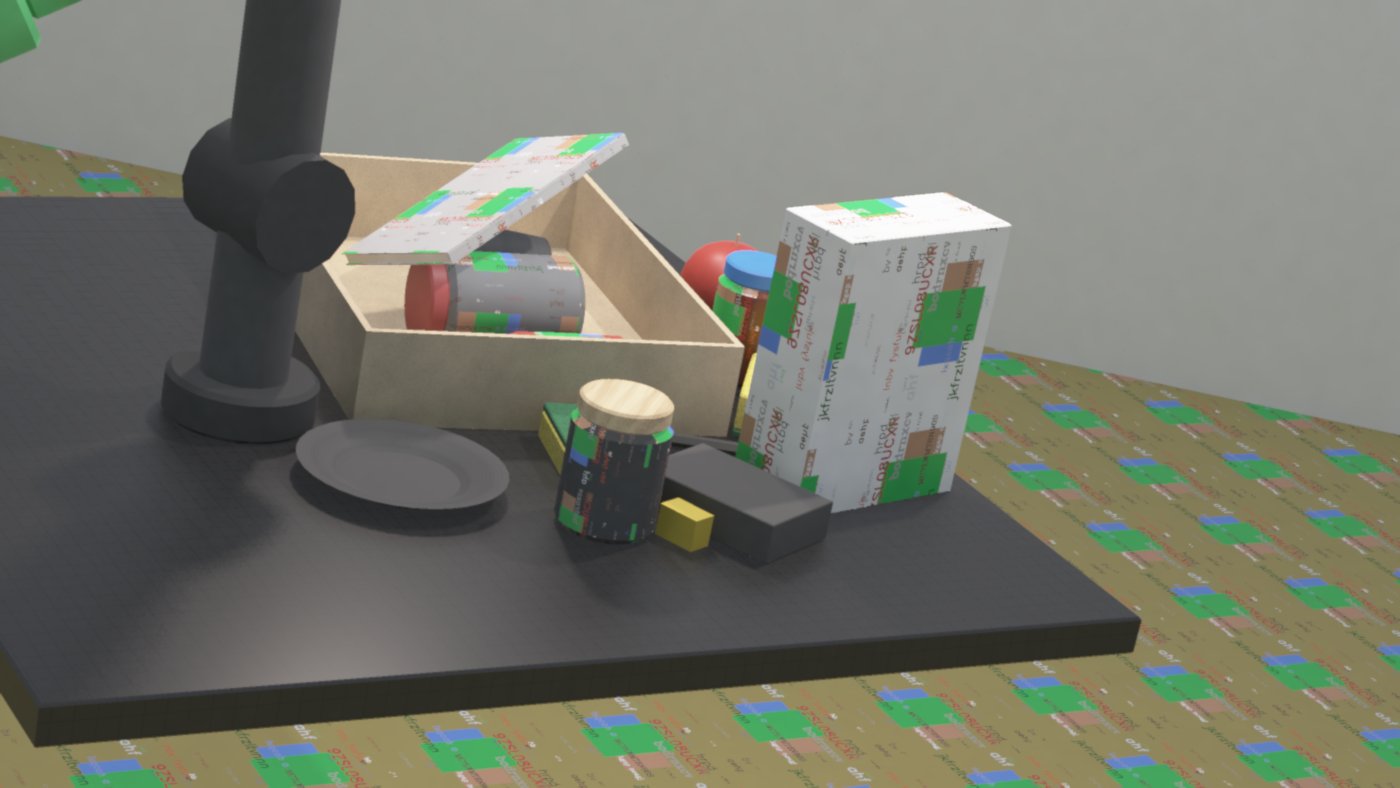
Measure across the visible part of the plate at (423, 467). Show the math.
Physical size ≈ 15.1 cm
Edge pixels: (296, 449), (508, 479)
Size in the image = √((508 - 296)² + (479 - 449)²) = 214 px
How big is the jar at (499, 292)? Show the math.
Physical size ≈ 14.1 cm
Edge pixels: (405, 289), (584, 296)
Size in the image = √((584 - 405)² + (296 - 289)²) = 179 px
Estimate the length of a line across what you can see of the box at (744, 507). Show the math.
Physical size ≈ 11.9 cm
Edge pixels: (666, 472), (817, 540)
Size in the image = √((817 - 666)² + (540 - 472)²) = 166 px
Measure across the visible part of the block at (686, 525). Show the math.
Physical size ≈ 4.0 cm
Edge pixels: (659, 512), (709, 537)
Size in the image = √((709 - 659)² + (537 - 512)²) = 56 px
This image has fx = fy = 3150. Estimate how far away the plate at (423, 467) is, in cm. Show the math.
Distance = focal length × physical size / size in the image = 3150 × 15.1 / 214 = 222.3 cm
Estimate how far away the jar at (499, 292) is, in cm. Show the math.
Distance = focal length × physical size / size in the image = 3150 × 14.1 / 179 = 248.1 cm
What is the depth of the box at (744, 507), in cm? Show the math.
Distance = focal length × physical size / size in the image = 3150 × 11.9 / 166 = 225.8 cm
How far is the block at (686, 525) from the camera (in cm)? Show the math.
Distance = focal length × physical size / size in the image = 3150 × 4.0 / 56 = 225.0 cm
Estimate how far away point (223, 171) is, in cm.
220.4
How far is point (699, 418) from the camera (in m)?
2.42
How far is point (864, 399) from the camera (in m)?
2.30
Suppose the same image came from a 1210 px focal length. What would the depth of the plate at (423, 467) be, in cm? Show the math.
Distance = focal length × physical size / size in the image = 1210 × 15.1 / 214 = 85.4 cm
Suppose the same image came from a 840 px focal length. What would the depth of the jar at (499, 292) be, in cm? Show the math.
Distance = focal length × physical size / size in the image = 840 × 14.1 / 179 = 66.2 cm
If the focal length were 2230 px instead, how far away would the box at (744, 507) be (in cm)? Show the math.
Distance = focal length × physical size / size in the image = 2230 × 11.9 / 166 = 159.9 cm
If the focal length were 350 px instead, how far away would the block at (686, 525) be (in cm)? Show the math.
Distance = focal length × physical size / size in the image = 350 × 4.0 / 56 = 25.0 cm
